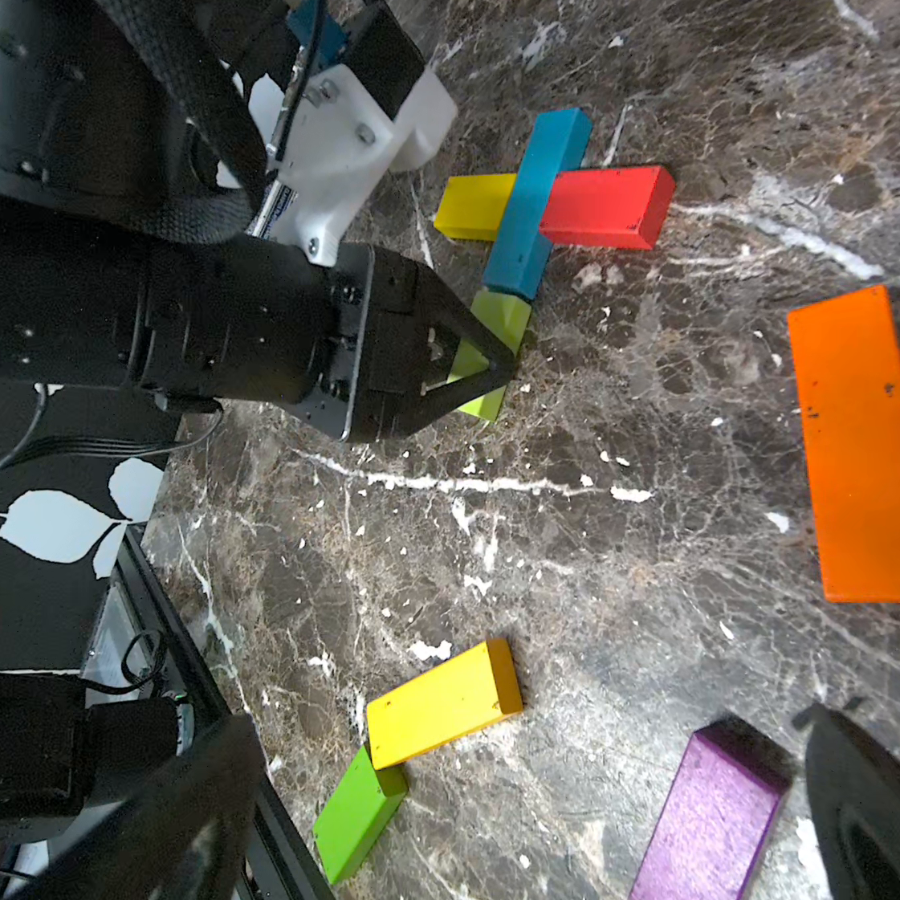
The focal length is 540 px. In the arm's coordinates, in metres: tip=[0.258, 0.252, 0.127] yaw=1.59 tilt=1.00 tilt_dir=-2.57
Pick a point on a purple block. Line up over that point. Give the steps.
Purple block: at (724, 796)
Going straight down, the gripper lands at: (746, 692)
Gap right in the image ≈ -0.006 m
Gap up in the image ≈ -0.027 m
Image right, in the arm's axes = (cos(yaw), sin(yaw)) = (cos(1.59), sin(1.59)) = (-0.019, 1.000)
Image up, in the arm's axes = (-sin(yaw), cos(yaw)) = (-1.000, -0.019)
Move = gap right * image right + gap up * image up = -0.006 * (-0.019, 1.000) + (-0.027) * (-1.000, -0.019) = (0.027, -0.005) m
Goal = tip + move = (0.258, 0.252) + (0.027, -0.005) = (0.285, 0.247) m
Distance to move = sqrt(0.027^2 + (-0.005)^2) = 0.027 m
Lined up before moving (within 0.02 m)? 0.027 >= 0.02, so no
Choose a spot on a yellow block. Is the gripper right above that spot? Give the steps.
Yellow block: at (451, 702)
Going straight down, the gripper lands at: (746, 692)
Gap right in the image ≈ -0.126 m
Gap up in the image ≈ -0.011 m
Image right, in the arm's axes = (cos(yaw), sin(yaw)) = (cos(1.59), sin(1.59)) = (-0.019, 1.000)
Image up, in the arm's axes = (-sin(yaw), cos(yaw)) = (-1.000, -0.019)
Move = gap right * image right + gap up * image up = -0.126 * (-0.019, 1.000) + (-0.011) * (-1.000, -0.019) = (0.013, -0.126) m
Goal = tip + move = (0.258, 0.252) + (0.013, -0.126) = (0.271, 0.126) m
Distance to move = sqrt(0.013^2 + (-0.126)^2) = 0.127 m
Lined up (within 0.02 m)? 0.127 >= 0.02, so no
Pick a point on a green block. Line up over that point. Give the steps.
Green block: at (371, 792)
Going straight down, the gripper lands at: (746, 692)
Gap right in the image ≈ -0.183 m
Gap up in the image ≈ -0.051 m
Image right, in the arm's axes = (cos(yaw), sin(yaw)) = (cos(1.59), sin(1.59)) = (-0.019, 1.000)
Image up, in the arm's axes = (-sin(yaw), cos(yaw)) = (-1.000, -0.019)
Move = gap right * image right + gap up * image up = -0.183 * (-0.019, 1.000) + (-0.051) * (-1.000, -0.019) = (0.054, -0.182) m
Goal = tip + move = (0.258, 0.252) + (0.054, -0.182) = (0.312, 0.070) m
Distance to move = sqrt(0.054^2 + (-0.182)^2) = 0.190 m
Lined up before moving (within 0.02 m)? 0.190 >= 0.02, so no
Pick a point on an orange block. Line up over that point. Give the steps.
Orange block: at (879, 565)
Going straight down, the gripper lands at: (746, 692)
Gap right in the image ≈ 0.047 m
Gap up in the image ≈ 0.034 m
Image right, in the arm's axes = (cos(yaw), sin(yaw)) = (cos(1.59), sin(1.59)) = (-0.019, 1.000)
Image up, in the arm's axes = (-sin(yaw), cos(yaw)) = (-1.000, -0.019)
Move = gap right * image right + gap up * image up = 0.047 * (-0.019, 1.000) + 0.034 * (-1.000, -0.019) = (-0.035, 0.046) m
Goal = tip + move = (0.258, 0.252) + (-0.035, 0.046) = (0.223, 0.298) m
Distance to move = sqrt((-0.035)^2 + 0.046^2) = 0.058 m
Lined up before moving (within 0.02 m)? 0.058 >= 0.02, so no
